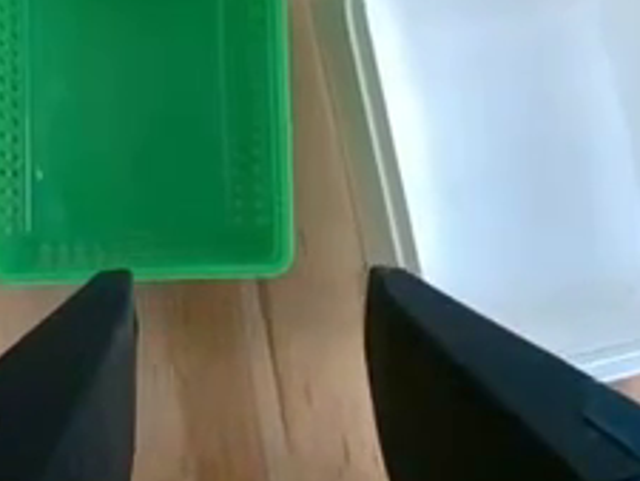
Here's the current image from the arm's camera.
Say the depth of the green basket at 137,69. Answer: 39.4 cm
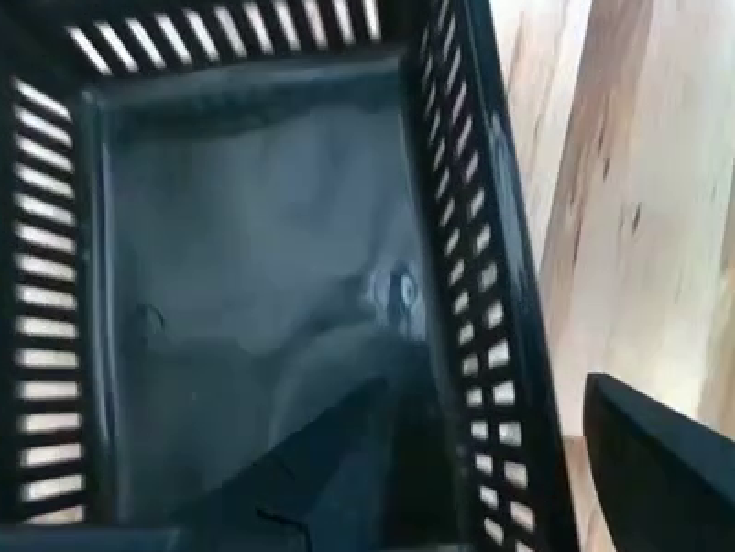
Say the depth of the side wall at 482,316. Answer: 12.1 cm
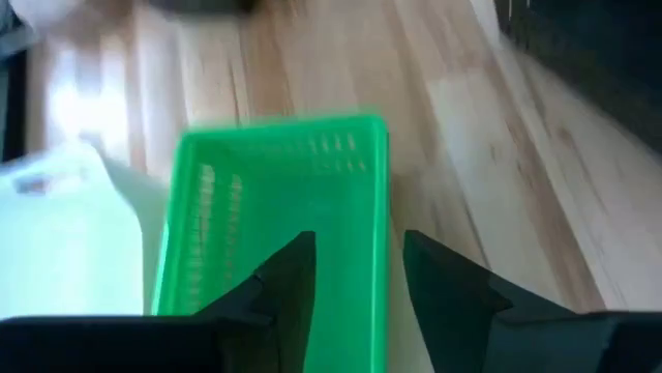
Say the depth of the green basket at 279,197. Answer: 22.8 cm
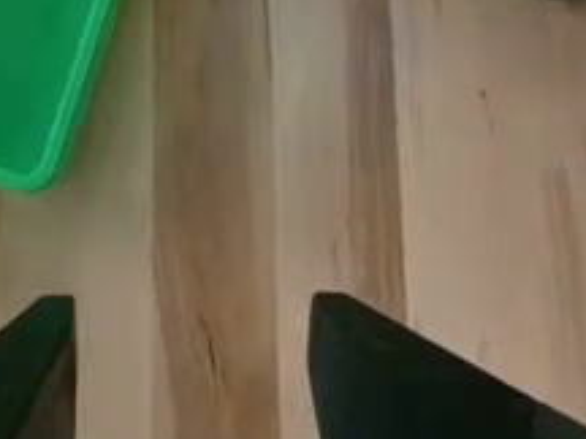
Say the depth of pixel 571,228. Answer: 33.2 cm
